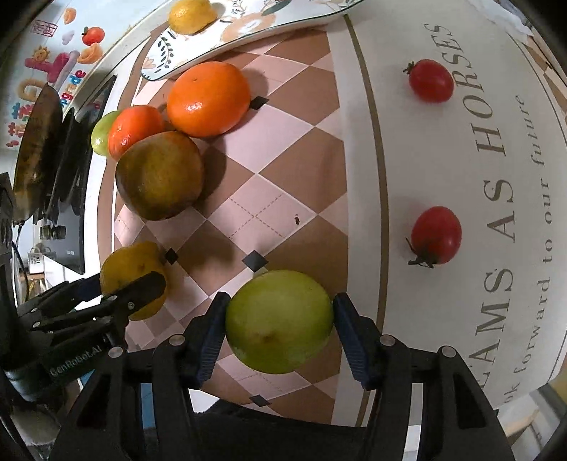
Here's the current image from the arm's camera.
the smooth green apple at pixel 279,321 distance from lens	3.3 inches
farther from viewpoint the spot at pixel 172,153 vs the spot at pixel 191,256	The spot at pixel 191,256
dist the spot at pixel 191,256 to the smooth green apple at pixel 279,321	4.6 inches
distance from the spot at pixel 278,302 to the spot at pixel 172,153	4.4 inches
